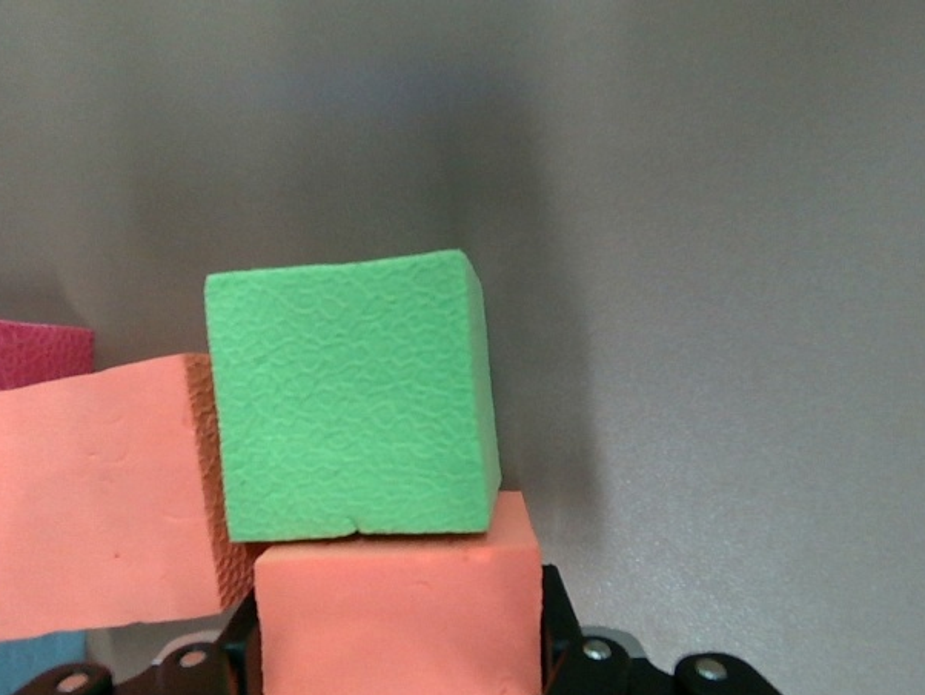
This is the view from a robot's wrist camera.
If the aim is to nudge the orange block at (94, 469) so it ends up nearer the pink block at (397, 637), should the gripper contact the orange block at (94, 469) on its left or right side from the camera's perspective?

left

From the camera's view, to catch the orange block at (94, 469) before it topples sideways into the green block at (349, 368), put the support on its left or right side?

right

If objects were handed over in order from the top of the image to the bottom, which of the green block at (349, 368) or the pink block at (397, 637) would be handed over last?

the pink block

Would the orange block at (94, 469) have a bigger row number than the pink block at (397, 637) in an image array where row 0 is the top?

no

